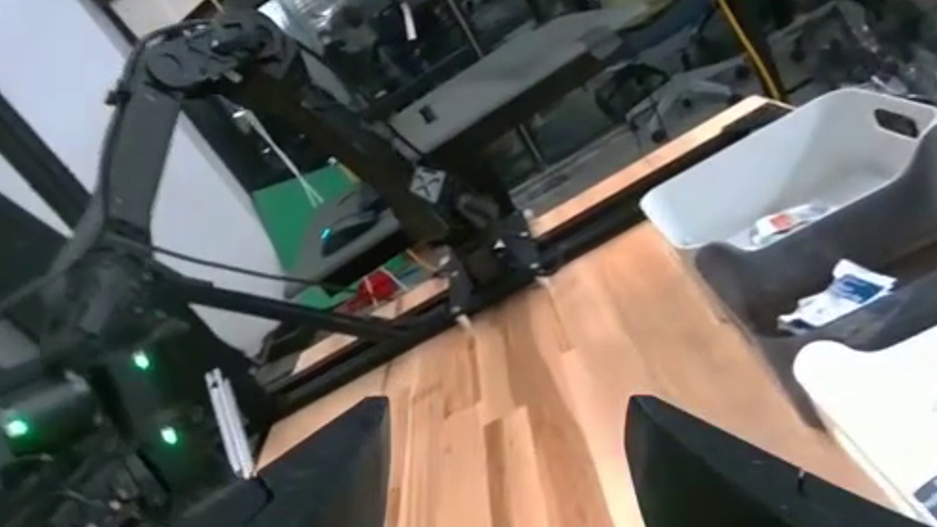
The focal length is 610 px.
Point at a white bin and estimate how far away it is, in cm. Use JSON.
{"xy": [822, 155], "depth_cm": 53.9}
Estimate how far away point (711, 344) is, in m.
0.48
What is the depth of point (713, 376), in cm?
45.1
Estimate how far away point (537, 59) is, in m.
1.13
